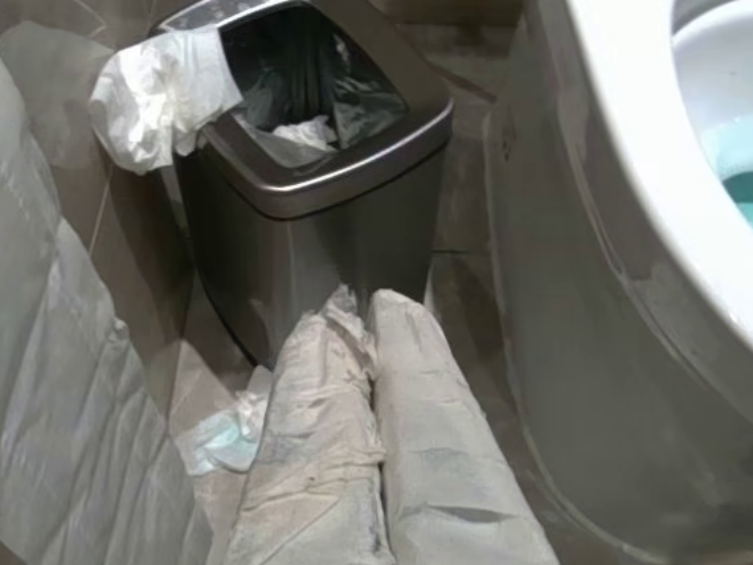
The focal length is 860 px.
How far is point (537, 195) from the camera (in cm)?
75.8
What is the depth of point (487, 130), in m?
1.02
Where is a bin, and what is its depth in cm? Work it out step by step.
Pixel: (315, 225)
Opposite edges: (181, 198), (452, 108)
Size in pixels = sqrt((452 - 181)**2 + (198 - 108)**2) = 286 px
Physical size ~ 23.1 cm
Depth = focal length * physical size / size in pixels = 860 * 23.1 / 286 = 69.5 cm
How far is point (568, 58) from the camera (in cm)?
49.8
